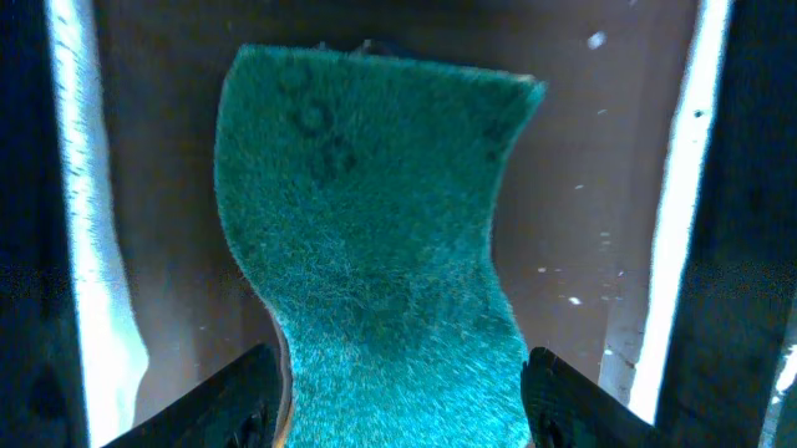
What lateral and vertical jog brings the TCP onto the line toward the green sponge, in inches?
left: 0.3 inches, then up: 2.0 inches
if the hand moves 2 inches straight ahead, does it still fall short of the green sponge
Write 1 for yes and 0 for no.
0
